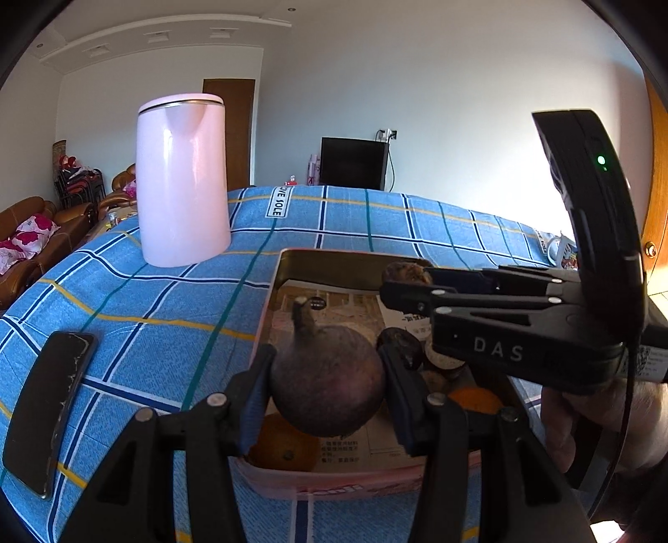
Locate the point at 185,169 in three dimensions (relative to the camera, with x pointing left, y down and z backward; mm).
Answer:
(164, -135, -241)

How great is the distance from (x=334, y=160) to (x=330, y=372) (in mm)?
2114

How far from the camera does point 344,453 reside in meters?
0.12

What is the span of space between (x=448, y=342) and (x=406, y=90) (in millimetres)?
1909

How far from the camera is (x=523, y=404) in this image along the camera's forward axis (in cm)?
9.8

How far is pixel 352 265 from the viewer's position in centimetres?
25.0

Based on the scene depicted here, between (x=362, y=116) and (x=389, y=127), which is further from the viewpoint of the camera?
(x=362, y=116)

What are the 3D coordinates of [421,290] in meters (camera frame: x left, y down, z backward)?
(-0.052, 0.002, -0.135)

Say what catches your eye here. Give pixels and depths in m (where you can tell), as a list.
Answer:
- black phone [50,409]
- tall pink kettle [184,180]: 0.247 m
- pink tin tray [334,261]: 0.248 m
- brown knobbly fruit [403,270]: 0.167 m
- round dark purple fruit [330,393]: 0.082 m

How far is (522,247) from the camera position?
1.445 ft

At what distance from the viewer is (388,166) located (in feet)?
5.46

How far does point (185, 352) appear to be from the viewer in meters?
0.17

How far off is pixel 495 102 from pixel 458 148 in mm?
394

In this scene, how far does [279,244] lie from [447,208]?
34.4 centimetres

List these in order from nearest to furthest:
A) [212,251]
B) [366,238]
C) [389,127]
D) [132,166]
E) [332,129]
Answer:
[212,251] < [366,238] < [389,127] < [332,129] < [132,166]

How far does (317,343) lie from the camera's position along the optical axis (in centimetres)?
9.0

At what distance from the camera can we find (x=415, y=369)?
16.0cm

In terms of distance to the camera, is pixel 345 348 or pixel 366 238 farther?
pixel 366 238
